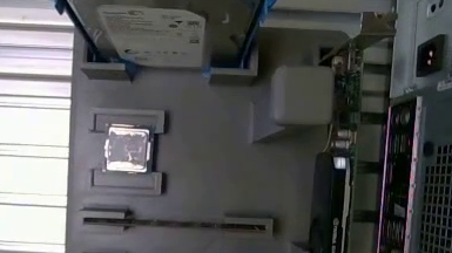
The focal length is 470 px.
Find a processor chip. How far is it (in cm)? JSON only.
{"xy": [128, 144], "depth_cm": 35.0}
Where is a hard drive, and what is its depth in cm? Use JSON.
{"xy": [152, 5], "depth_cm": 23.7}
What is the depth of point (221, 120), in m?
0.360
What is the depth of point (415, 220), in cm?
30.7
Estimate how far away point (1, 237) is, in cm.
37.1
